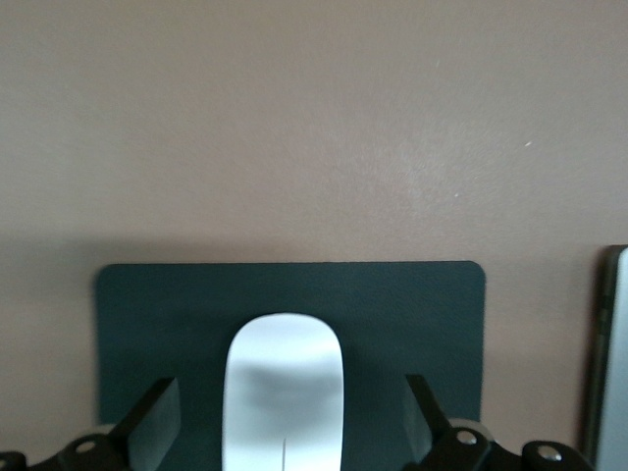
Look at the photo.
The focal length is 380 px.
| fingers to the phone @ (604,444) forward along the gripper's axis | 4.6cm |
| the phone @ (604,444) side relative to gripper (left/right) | right |
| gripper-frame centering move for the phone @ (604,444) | 17.4cm to the right, 5.8cm down |
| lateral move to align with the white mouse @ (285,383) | 0.6cm to the left |
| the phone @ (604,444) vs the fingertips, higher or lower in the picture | lower |
